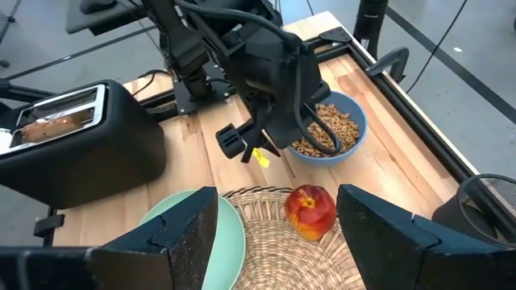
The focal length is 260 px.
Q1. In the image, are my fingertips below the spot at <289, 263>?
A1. No.

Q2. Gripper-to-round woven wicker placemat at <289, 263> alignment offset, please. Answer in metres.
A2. Right: 0.04 m, down: 0.26 m.

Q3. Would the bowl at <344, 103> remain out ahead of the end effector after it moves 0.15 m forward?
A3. Yes.

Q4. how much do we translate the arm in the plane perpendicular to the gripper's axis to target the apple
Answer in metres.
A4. Right: 0.06 m, down: 0.15 m.

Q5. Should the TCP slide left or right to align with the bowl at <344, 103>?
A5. Right.

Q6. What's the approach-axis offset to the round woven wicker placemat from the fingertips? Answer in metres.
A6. 0.22 m.

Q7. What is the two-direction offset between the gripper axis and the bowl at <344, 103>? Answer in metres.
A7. Right: 0.15 m, down: 0.04 m.

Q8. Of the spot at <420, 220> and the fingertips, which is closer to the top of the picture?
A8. The fingertips.

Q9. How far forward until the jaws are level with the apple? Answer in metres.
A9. 0.21 m.

